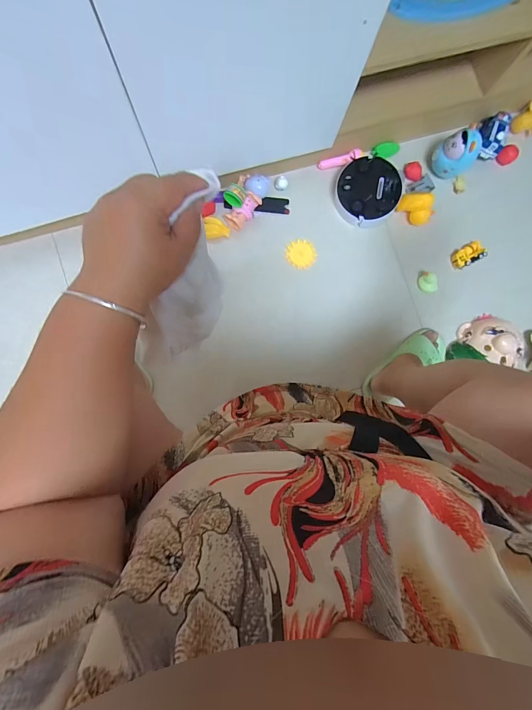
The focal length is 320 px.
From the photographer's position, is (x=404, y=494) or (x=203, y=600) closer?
(x=203, y=600)

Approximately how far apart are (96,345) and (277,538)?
0.193 m

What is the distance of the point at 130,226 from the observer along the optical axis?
0.237 meters

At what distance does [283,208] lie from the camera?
831mm

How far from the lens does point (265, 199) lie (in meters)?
0.831

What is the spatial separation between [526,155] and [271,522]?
126.0 cm

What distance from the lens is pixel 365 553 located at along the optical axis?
0.217 metres

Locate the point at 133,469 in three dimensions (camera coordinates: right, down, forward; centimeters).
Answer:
(-14.6, 12.6, 35.5)

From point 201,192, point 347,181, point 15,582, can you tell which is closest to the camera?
point 15,582

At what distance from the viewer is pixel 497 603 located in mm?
176

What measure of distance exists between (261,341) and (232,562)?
0.682m

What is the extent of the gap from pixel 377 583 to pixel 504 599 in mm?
66

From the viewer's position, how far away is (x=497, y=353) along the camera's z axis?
799mm

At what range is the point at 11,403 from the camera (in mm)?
249

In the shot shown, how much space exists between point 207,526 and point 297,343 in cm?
67.7

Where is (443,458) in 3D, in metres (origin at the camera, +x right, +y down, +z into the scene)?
(0.215, 0.126, 0.391)

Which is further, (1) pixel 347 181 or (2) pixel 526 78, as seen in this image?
(2) pixel 526 78

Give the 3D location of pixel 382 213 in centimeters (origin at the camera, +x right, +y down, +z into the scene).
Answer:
(29.4, -35.6, 81.0)

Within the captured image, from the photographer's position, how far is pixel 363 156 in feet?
2.681

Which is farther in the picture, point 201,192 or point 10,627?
point 201,192

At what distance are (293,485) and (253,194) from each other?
2.283ft

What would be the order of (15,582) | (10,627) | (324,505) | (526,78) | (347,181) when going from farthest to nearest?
(526,78), (347,181), (324,505), (15,582), (10,627)

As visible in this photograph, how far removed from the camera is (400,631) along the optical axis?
174 mm
